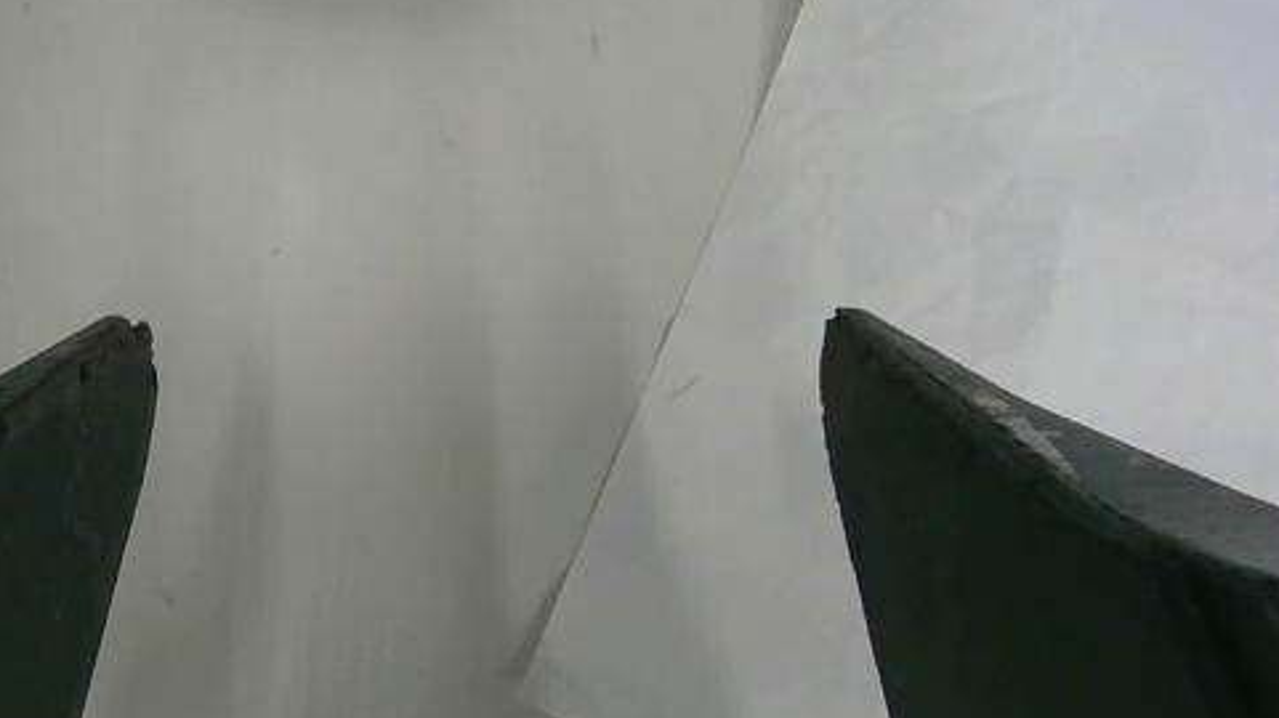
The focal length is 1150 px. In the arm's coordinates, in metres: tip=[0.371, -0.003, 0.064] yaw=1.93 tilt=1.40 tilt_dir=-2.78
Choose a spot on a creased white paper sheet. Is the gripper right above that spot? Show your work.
Creased white paper sheet: at (1181, 142)
Spot straight below the gripper: (483, 456)
Gap right in the image ≈ 0.137 m
Gap up in the image ≈ 0.063 m
Image right, in the arm's axes = (cos(yaw), sin(yaw)) = (cos(1.93), sin(1.93)) = (-0.352, 0.936)
Image up, in the arm's axes = (-sin(yaw), cos(yaw)) = (-0.936, -0.352)
Move = gap right × image right + gap up × image up = 0.137 × (-0.352, 0.936) + 0.063 × (-0.936, -0.352) = (-0.107, 0.106) m
New position = tip + move = (0.371, -0.003) + (-0.107, 0.106) = (0.264, 0.103) m
Length of the move = √((-0.107)² + 0.106²) = 0.151 m
Lined up (within 0.02 m)? 0.151 ≥ 0.02, so no
